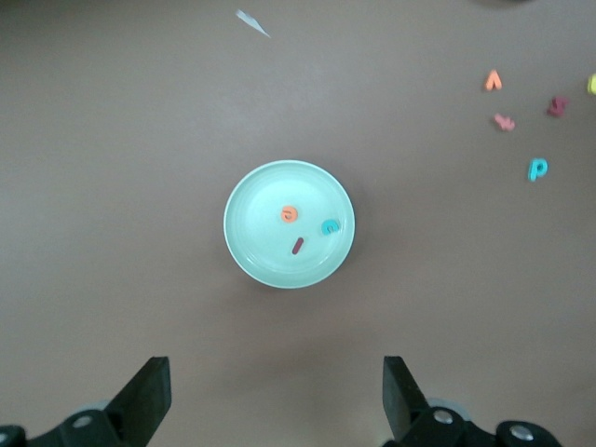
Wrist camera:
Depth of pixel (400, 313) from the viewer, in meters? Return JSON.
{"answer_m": 0.606}

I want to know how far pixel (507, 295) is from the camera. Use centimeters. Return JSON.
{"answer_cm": 60.6}

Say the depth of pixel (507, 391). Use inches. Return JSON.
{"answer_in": 25.3}

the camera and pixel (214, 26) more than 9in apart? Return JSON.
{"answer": true}

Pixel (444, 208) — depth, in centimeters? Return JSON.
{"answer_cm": 57.3}

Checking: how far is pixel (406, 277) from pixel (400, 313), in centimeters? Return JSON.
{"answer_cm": 6.4}

